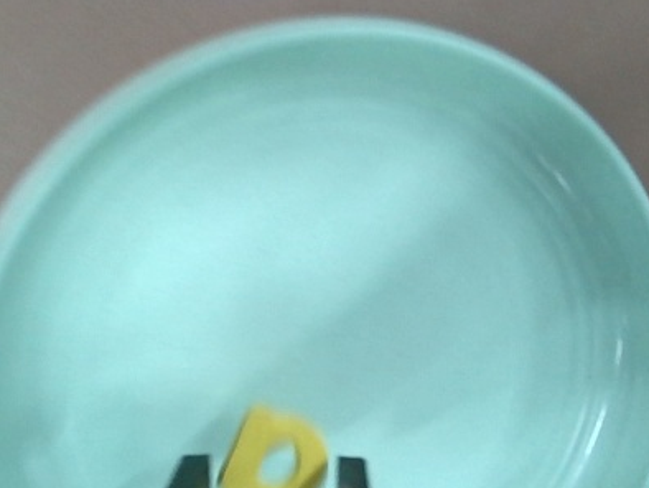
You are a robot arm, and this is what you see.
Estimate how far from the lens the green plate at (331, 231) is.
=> 18.2 centimetres.
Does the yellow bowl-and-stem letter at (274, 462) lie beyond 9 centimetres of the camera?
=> Yes
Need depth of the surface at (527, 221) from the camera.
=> Roughly 19.1 centimetres.
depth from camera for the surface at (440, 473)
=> That's 20.0 centimetres.
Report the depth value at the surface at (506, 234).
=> The camera is 19.2 centimetres from the surface at (506, 234).
